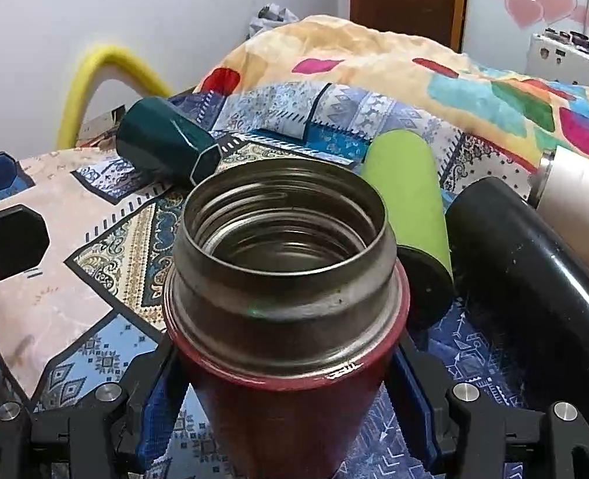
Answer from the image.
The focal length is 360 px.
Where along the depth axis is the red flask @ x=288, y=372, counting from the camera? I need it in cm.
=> I'd estimate 7.2 cm.
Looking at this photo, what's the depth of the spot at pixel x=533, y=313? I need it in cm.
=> Estimated at 15.5 cm.
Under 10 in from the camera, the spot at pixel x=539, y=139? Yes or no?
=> no
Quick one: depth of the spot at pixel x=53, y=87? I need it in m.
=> The depth is 0.936 m.
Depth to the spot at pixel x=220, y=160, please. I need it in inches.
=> The depth is 12.7 in.
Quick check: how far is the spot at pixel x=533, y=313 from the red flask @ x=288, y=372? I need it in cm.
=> Looks like 15.1 cm.
